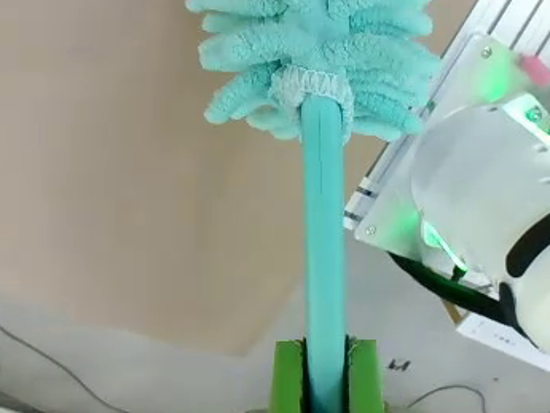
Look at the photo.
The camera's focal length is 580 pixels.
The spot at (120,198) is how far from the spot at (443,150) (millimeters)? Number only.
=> 296
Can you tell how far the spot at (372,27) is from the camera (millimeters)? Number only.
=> 152
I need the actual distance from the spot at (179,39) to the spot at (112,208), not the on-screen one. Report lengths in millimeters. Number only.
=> 123
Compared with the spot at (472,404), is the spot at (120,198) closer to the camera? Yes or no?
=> Yes
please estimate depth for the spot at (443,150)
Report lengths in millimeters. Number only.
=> 515
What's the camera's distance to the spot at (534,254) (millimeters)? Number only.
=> 377
